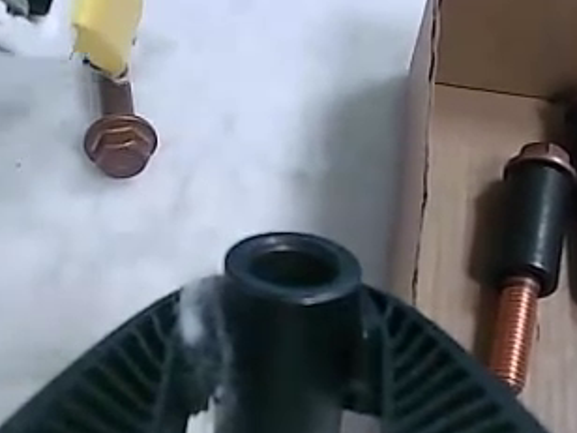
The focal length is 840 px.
**Say the depth of the surface at (x=90, y=304).**
About 228 mm.

**Say the depth of the surface at (x=534, y=283).**
About 219 mm.

**Say the depth of the surface at (x=173, y=137).**
About 265 mm.

